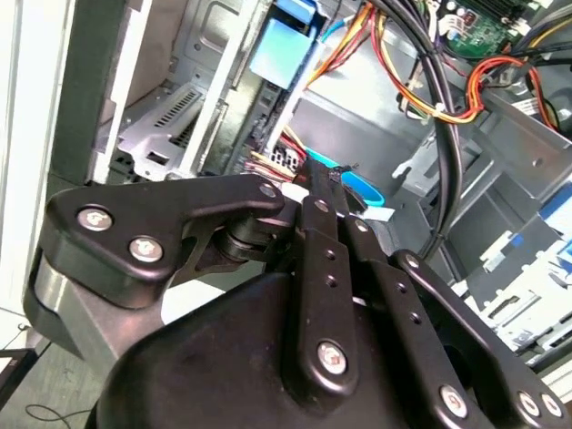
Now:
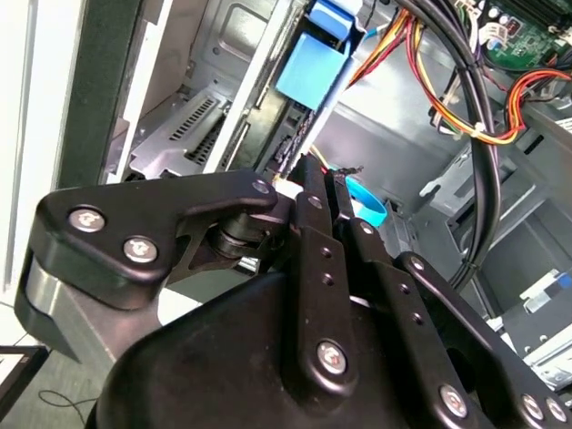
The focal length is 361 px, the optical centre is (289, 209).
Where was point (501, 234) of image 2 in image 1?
[465, 207]
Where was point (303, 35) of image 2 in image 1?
[272, 20]
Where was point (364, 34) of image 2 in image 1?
[327, 19]
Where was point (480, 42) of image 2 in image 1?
[440, 32]
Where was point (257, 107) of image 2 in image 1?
[234, 88]
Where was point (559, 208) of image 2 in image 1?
[513, 178]
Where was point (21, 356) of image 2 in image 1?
[9, 359]
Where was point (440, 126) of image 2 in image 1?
[407, 110]
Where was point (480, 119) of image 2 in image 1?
[441, 100]
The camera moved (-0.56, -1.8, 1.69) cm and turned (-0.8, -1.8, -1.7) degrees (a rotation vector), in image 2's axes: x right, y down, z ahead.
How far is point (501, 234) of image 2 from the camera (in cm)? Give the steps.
In image 1: (465, 207)
Lens distortion: small
Corrected for the turn = (465, 207) rotated by (0.8, 1.8, 1.7) degrees = (479, 207)
Parallax in y = 207 − 234 = -27 px
Pixels from centre = 207 − 209 = -2 px
Depth = (focal length × move down − pixels from centre × move ahead) / parallax = (361 × (-1.8) − (-2) × 1.69) / (-27) = (-649.8 − (-3.38)) / (-27) = -646.42 / (-27) = 23.9 cm
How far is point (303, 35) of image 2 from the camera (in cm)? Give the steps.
In image 1: (272, 20)
Lens distortion: small
Corrected for the turn = (272, 20) rotated by (0.8, 1.8, 1.7) degrees = (289, 13)
Parallax in y = 13 − 35 = -22 px
Pixels from centre = 13 − 209 = -196 px
Depth = (focal length × move down − pixels from centre × move ahead) / parallax = (361 × (-1.8) − (-196) × 1.69) / (-22) = (-649.8 − (-331.24)) / (-22) = -318.56 / (-22) = 14.5 cm
